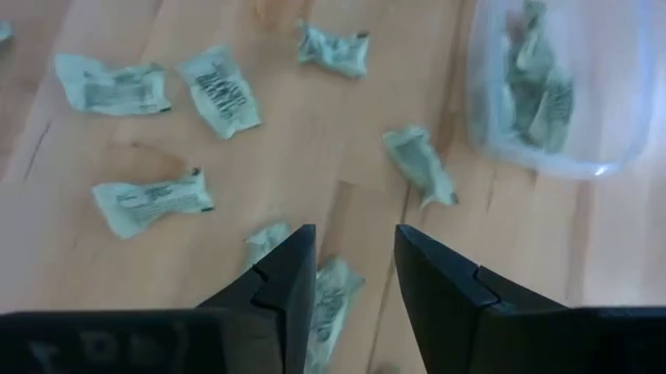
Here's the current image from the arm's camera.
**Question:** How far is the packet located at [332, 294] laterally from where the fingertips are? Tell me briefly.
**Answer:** It comes to 1.0 centimeters to the left.

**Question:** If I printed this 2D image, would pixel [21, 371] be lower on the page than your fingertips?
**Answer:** Yes.

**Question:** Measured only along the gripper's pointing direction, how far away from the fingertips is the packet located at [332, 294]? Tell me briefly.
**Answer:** Roughly 5.9 centimeters.

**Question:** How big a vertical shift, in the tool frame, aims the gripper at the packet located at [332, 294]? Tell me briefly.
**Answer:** The packet located at [332, 294] is 6.7 centimeters down.

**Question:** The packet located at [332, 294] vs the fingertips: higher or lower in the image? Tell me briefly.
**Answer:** The packet located at [332, 294] is lower in the image.

